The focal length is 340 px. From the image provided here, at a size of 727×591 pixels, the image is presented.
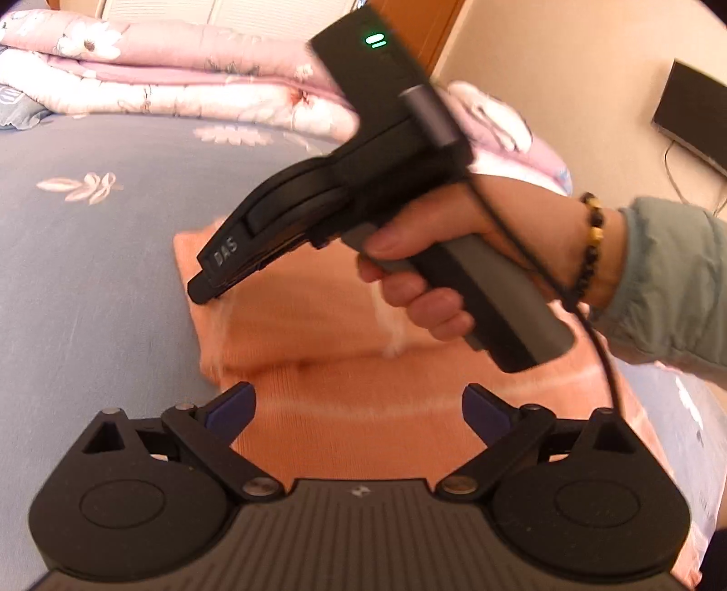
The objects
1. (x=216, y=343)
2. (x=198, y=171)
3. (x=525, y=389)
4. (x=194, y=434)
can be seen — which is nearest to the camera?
(x=194, y=434)

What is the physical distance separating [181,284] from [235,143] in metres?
0.37

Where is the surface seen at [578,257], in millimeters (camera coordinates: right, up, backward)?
(111, 25, -145)

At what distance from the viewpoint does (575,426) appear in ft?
0.27

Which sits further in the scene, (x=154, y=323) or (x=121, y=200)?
(x=121, y=200)

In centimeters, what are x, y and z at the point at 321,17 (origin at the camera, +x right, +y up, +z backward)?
(-24.1, 181.6, -155.3)

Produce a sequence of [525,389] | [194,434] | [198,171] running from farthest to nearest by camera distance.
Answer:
[198,171] → [525,389] → [194,434]

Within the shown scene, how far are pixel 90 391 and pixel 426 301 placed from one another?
19.5cm

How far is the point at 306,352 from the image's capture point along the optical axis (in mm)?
209

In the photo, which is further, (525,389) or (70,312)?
(525,389)

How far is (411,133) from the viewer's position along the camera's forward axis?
0.11m

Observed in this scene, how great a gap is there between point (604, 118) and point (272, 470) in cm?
198.7

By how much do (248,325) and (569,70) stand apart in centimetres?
218.8

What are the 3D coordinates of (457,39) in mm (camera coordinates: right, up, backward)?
(826, 2250, -2124)

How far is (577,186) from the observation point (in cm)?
143.1

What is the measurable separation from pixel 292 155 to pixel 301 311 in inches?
15.84

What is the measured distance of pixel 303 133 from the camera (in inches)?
26.04

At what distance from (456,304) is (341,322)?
0.09 m

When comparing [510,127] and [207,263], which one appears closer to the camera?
[207,263]

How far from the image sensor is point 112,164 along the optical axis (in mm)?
329

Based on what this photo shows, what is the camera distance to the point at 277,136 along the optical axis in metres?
0.59

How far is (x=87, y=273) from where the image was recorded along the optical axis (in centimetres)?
20.1

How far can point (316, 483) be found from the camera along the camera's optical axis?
0.201ft
